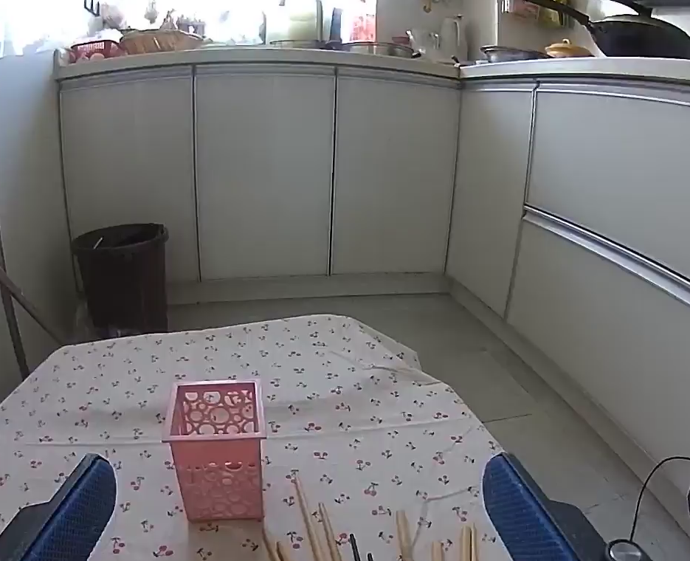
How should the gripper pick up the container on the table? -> Grip it gently by its opposite sides and keep it upright while lifting.
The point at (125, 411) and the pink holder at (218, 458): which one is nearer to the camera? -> pink holder
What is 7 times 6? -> 42
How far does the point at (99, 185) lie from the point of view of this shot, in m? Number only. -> 1.160
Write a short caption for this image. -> Pink holder on a kitchen table
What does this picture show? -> A kitchen with pale cabinets and a dark bin, seen from behind a cloth-covered table that holds a pink openwork container and some thin sticks, with two blue gripper fingers at the bottom edges.
